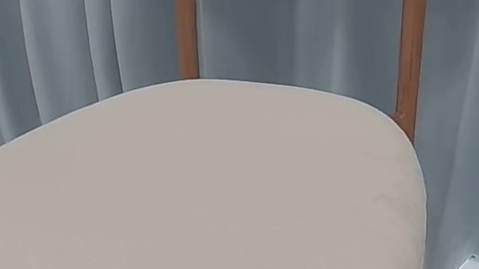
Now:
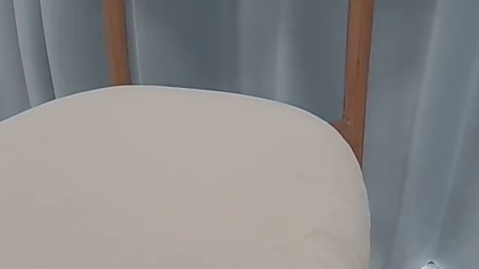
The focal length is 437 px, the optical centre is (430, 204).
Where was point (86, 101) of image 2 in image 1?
[158, 93]
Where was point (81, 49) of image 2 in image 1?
[150, 46]
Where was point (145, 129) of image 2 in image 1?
[221, 115]
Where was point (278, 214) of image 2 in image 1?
[346, 186]
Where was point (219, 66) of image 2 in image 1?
[277, 62]
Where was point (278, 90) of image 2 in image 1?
[334, 84]
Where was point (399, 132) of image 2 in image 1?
[446, 128]
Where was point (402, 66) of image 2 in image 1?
[449, 66]
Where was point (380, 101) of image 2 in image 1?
[428, 98]
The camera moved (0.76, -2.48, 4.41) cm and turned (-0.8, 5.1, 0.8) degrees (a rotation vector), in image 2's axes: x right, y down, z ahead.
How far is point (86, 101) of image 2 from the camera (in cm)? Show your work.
Match in image 1: (158, 93)
Lens distortion: too large to triangulate
Depth ≈ 37.2 cm
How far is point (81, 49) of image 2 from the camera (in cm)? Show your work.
Match in image 1: (150, 46)
Lens distortion: too large to triangulate
Depth ≈ 51.5 cm
